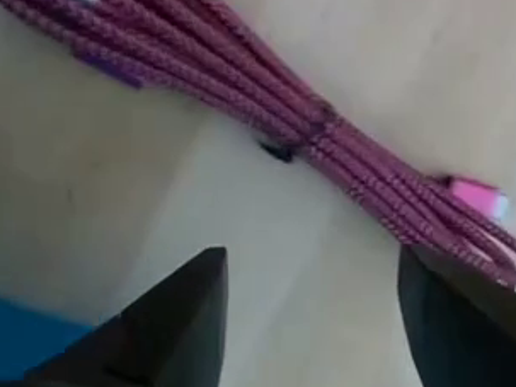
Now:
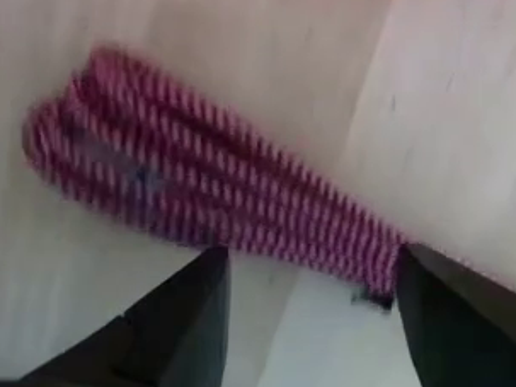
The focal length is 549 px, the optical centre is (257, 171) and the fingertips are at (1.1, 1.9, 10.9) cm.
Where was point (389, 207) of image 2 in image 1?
[303, 61]
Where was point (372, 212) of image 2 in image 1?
[290, 66]
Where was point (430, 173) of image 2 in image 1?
[342, 35]
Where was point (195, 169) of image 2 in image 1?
out of view
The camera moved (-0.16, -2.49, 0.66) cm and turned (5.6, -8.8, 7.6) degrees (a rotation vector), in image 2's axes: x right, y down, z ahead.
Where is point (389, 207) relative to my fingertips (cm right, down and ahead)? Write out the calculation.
Match in image 1: (303, 61)
Lens distortion: small
Without the rotation = (303, 61) rotated by (-5.6, 8.8, -7.6) degrees = (376, 103)
Parallax in y = 103 - 207 = -104 px
Pixels from centre = 103 - 171 = -68 px
Depth = (focal length · move down - pixels from centre · move ahead) / parallax = (549 · (-2.49) - (-68) · 0.66) / (-104) = (-1367.01 - (-44.88)) / (-104) = -1322.13 / (-104) = 12.7 cm
Right of the camera = (x - centre x) · depth / focal length = (389 - 257) · 12.7 / 549 = 3.1 cm
Down from the camera = (y - centre y) · depth / focal length = (207 - 171) · 12.7 / 549 = 0.8 cm
From the fingertips = (right, down, depth) - fingertips = (3.1, 0.8, 12.7) - (1.1, 1.9, 10.9) = (2.0, -1.1, 1.8) cm
Would closing now pinch that exact spot? no
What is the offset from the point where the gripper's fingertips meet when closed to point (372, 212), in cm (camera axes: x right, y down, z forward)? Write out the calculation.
Match in image 1: (290, 66)
Lens distortion: small
Without the rotation = (290, 66) rotated by (-5.6, 8.8, -7.6) degrees = (364, 110)
Parallax in y = 110 - 212 = -102 px
Pixels from centre = 110 - 171 = -61 px
Depth = (focal length · move down - pixels from centre · move ahead) / parallax = (549 · (-2.49) - (-61) · 0.66) / (-102) = (-1367.01 - (-40.26)) / (-102) = -1326.75 / (-102) = 13.0 cm
Right of the camera = (x - centre x) · depth / focal length = (372 - 257) · 13.0 / 549 = 2.7 cm
Down from the camera = (y - centre y) · depth / focal length = (212 - 171) · 13.0 / 549 = 1.0 cm
From the fingertips = (right, down, depth) - fingertips = (2.7, 1.0, 13.0) - (1.1, 1.9, 10.9) = (1.6, -0.9, 2.1) cm
Would closing now pinch that exact spot? no
